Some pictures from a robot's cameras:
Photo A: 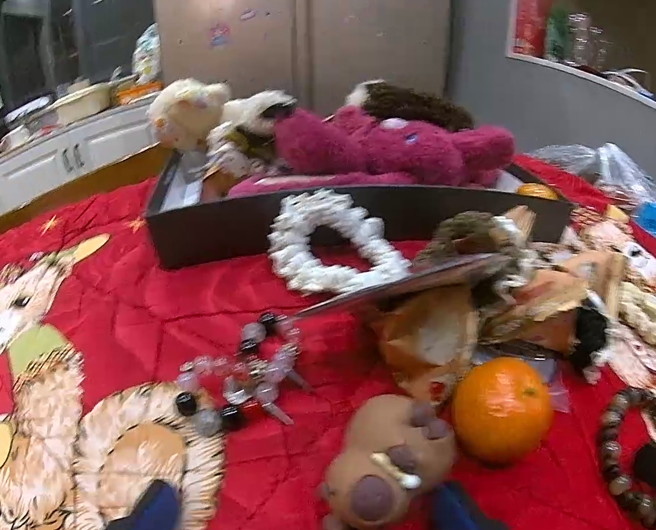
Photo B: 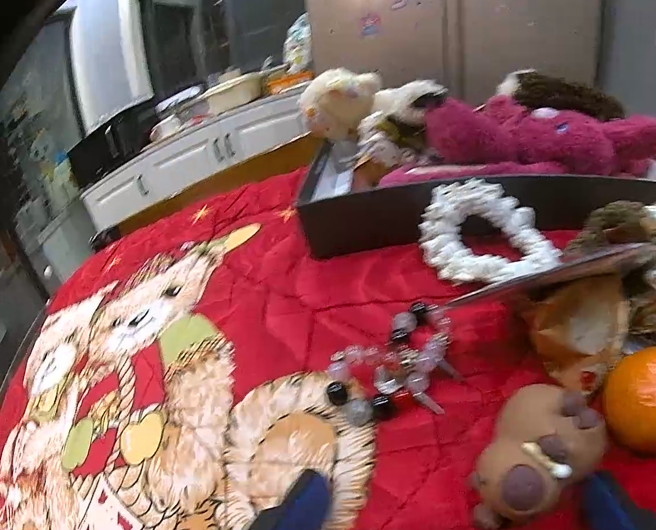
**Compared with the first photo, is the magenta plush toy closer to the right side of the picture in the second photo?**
yes

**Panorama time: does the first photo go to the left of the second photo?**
no

